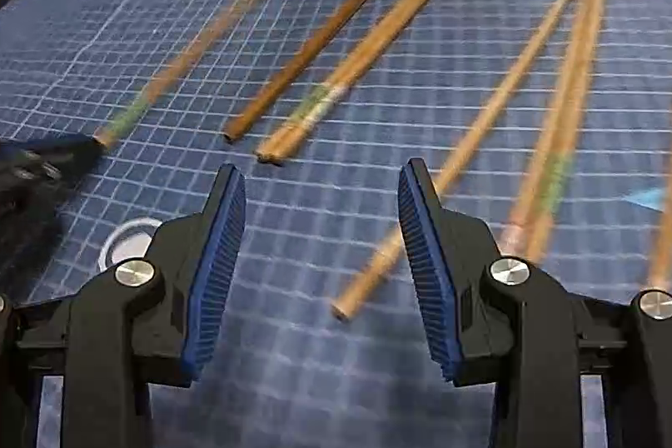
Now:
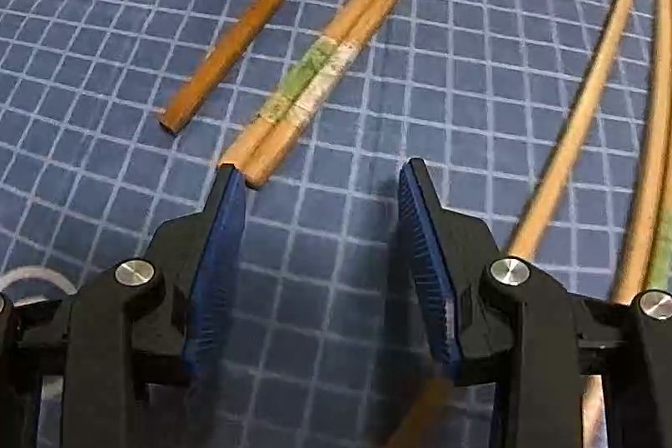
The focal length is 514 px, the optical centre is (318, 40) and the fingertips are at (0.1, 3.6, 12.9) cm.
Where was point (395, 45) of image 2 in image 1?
[375, 85]
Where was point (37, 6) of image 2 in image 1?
[147, 87]
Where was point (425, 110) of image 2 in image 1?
[389, 117]
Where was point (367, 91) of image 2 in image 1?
[353, 111]
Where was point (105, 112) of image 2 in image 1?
[192, 137]
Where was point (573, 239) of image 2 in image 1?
[480, 180]
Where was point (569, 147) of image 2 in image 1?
[479, 128]
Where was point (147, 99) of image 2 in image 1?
[218, 128]
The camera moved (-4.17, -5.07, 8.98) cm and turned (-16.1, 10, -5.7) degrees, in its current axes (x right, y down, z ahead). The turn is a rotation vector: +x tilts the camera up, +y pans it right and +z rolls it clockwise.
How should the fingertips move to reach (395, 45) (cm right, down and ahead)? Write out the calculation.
In image 1: (375, 85)
Lens distortion: small
With the camera's turn undone = (375, 85) rotated by (16.1, -10, 5.7) degrees = (287, -60)
Disparity in x = 287 − 395 = -108 px
Pixels from centre = 287 − 318 = -31 px
Depth = (focal length × move right − pixels from centre × move ahead) ÷ disparity = (514 × (-4.17) − (-31) × 8.98) ÷ (-108) = (-2143.38 − (-278.38)) ÷ (-108) = -1865 ÷ (-108) = 17.3 cm
Right of the camera = (x − centre x) × depth ÷ focal length = (395 − 318) × 17.3 ÷ 514 = 2.6 cm
Down from the camera = (y − centre y) × depth ÷ focal length = (45 − 40) × 17.3 ÷ 514 = 0.2 cm
From the fingertips = (right, down, depth) − fingertips = (2.6, 0.2, 17.3) − (0.1, 3.6, 12.9) = (2.5, -3.4, 4.4) cm
Would closing now pinch that exact spot? no
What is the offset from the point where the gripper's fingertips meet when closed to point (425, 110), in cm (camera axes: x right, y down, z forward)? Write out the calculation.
In image 1: (389, 117)
Lens distortion: small
With the camera's turn undone = (389, 117) rotated by (16.1, -10, 5.7) degrees = (298, -26)
Disparity in y = -26 − 110 = -136 px
Pixels from centre = -26 − 40 = -66 px
Depth = (focal length × move down − pixels from centre × move ahead) ÷ disparity = (514 × (-5.07) − (-66) × 8.98) ÷ (-136) = (-2605.98 − (-592.68)) ÷ (-136) = -2013.3 ÷ (-136) = 14.8 cm
Right of the camera = (x − centre x) × depth ÷ focal length = (425 − 318) × 14.8 ÷ 514 = 3.1 cm
Down from the camera = (y − centre y) × depth ÷ focal length = (110 − 40) × 14.8 ÷ 514 = 2.0 cm
From the fingertips = (right, down, depth) − fingertips = (3.1, 2.0, 14.8) − (0.1, 3.6, 12.9) = (3.0, -1.6, 1.9) cm
Would closing now pinch that exact spot? no
